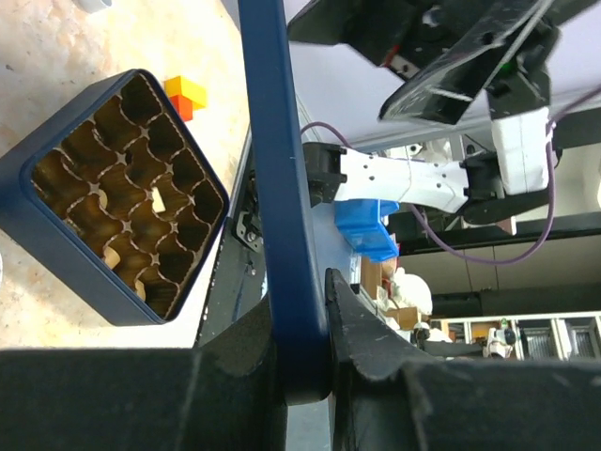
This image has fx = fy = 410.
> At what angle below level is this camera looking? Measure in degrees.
24
